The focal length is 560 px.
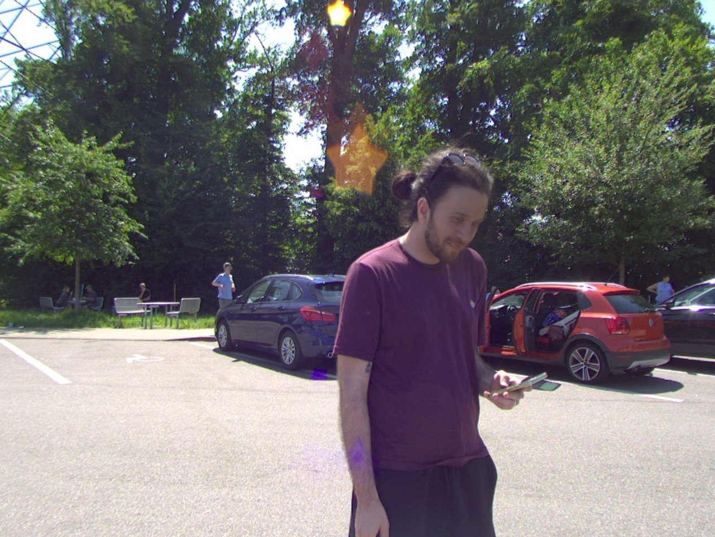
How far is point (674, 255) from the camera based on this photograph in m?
18.0

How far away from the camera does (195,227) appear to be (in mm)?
25581

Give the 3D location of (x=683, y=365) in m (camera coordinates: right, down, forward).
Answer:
(5.69, 1.64, 10.24)

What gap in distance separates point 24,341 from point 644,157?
18.3 meters

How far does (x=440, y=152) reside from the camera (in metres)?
1.54

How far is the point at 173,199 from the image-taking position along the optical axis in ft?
84.9

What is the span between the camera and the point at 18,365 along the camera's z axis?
8.91m

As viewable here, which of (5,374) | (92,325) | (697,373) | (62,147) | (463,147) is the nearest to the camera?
(463,147)

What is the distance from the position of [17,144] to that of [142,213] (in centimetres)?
685

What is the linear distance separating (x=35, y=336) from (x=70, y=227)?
511 cm

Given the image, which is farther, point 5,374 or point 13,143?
point 13,143

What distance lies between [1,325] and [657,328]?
16556 mm

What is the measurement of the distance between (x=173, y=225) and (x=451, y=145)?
84.3 ft

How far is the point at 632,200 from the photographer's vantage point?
659 inches

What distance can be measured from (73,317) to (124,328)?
3264 millimetres

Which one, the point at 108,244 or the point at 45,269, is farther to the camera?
the point at 45,269

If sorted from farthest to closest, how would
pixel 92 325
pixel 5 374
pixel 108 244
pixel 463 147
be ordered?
pixel 108 244 > pixel 92 325 > pixel 5 374 > pixel 463 147

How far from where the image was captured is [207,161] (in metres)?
29.2

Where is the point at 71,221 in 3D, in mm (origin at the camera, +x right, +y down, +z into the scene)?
(-10372, -1657, 19371)

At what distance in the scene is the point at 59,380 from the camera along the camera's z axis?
7.68 metres

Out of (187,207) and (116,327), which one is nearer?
(116,327)

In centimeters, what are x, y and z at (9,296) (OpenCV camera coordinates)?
(-1917, 149, 2911)

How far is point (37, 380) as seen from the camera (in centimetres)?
759
